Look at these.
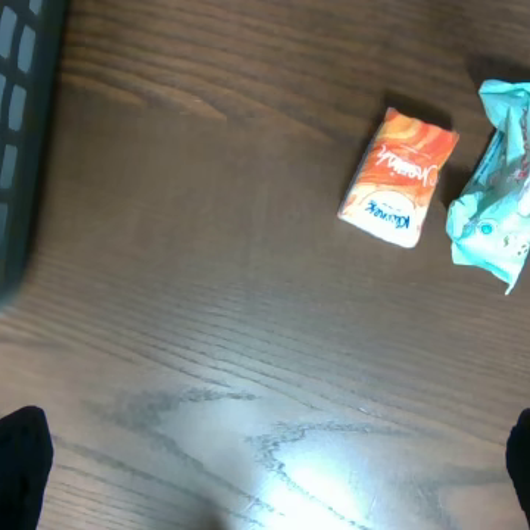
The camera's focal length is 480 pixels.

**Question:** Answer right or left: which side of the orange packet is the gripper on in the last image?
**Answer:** left

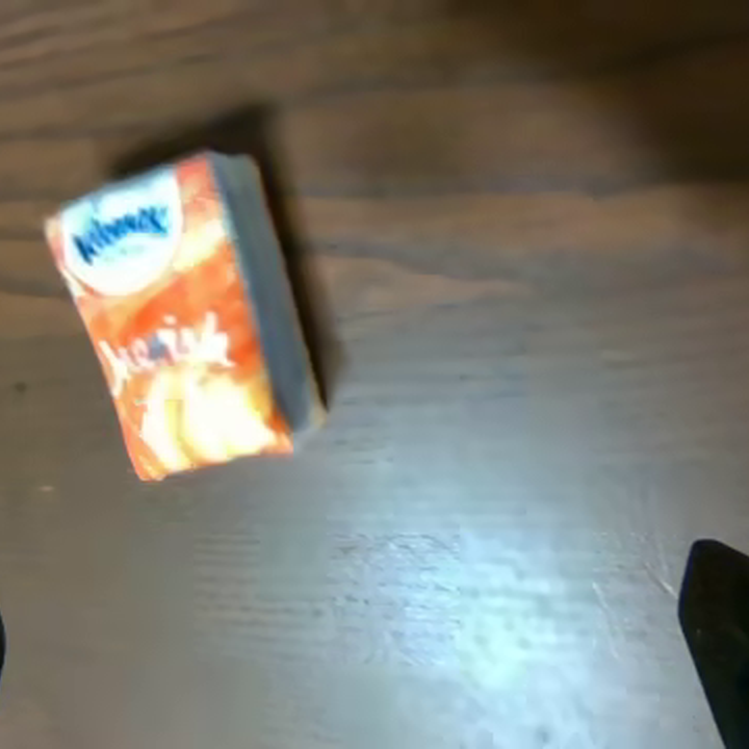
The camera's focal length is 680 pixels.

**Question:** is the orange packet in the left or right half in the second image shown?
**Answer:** left

